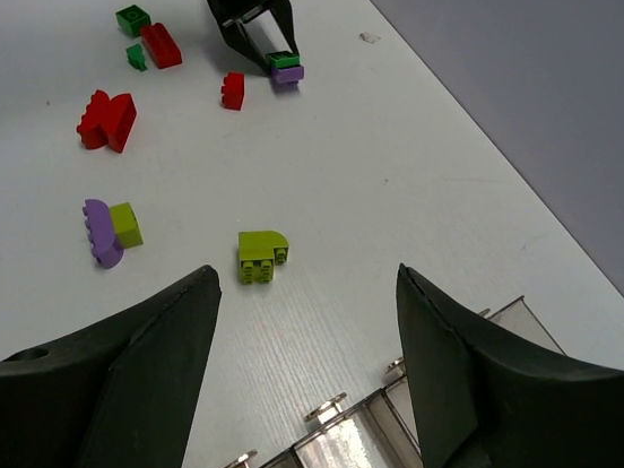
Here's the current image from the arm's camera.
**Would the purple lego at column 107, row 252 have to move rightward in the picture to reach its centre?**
yes

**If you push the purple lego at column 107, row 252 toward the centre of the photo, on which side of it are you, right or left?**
left

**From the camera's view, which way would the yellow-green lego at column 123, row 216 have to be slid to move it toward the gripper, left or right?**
right

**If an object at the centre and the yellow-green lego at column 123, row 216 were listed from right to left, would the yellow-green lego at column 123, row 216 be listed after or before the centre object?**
after

